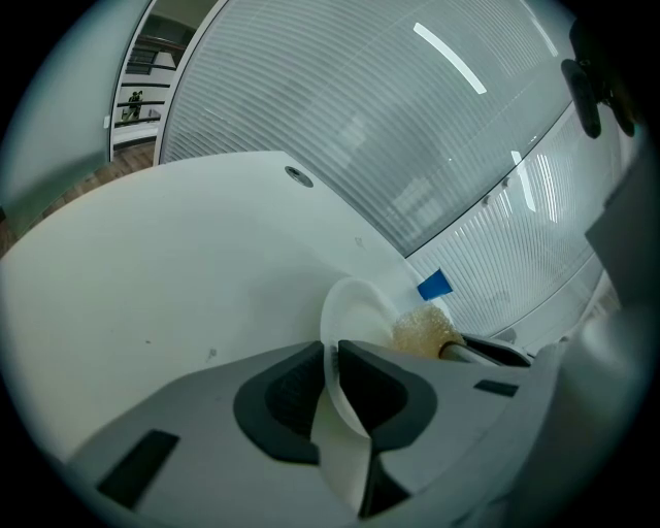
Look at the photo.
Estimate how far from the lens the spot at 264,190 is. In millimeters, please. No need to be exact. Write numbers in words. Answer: One hundred eighty-two millimetres
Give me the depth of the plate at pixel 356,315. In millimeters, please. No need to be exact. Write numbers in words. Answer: One hundred fifty-one millimetres
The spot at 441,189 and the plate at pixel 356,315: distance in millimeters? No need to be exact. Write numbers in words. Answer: Four hundred fifty-three millimetres
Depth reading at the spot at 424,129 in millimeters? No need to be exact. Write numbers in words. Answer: Two hundred eighty-eight millimetres
